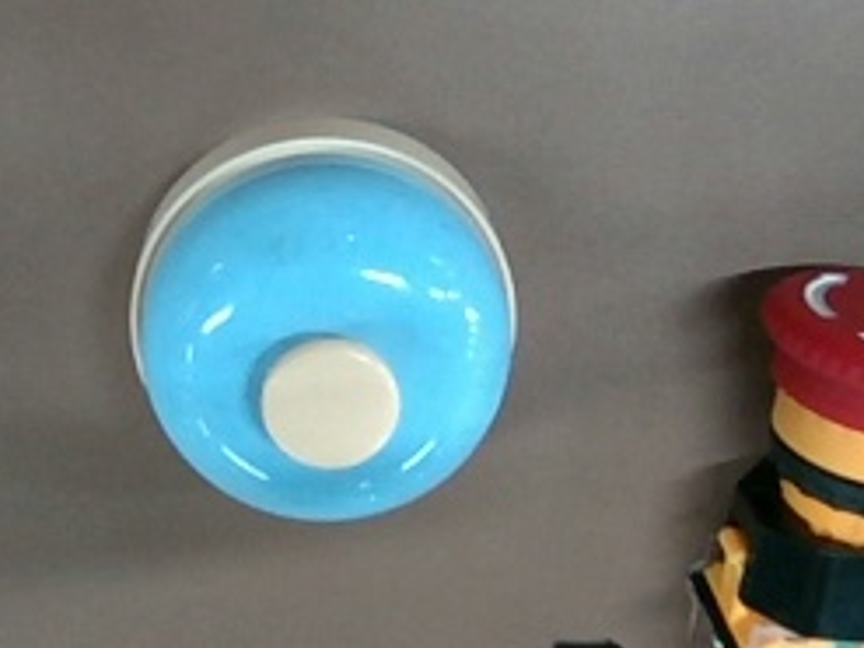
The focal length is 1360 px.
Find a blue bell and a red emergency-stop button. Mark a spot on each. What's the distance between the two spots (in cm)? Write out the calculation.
Blue bell: pixel (323, 327), depth: about 19.7 cm
Red emergency-stop button: pixel (858, 488), depth: about 21.0 cm
Gap across the image: about 8.9 cm
Depth gap = 21.0 - 19.7 = 1.3 cm
Straight-line distance = sqrt(gap across the image^2 + depth gap^2) = sqrt(8.9^2 + 1.3^2) = 9.0 cm
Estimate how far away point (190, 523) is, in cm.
24.8
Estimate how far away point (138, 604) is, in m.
0.253
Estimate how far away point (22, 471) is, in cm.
24.6
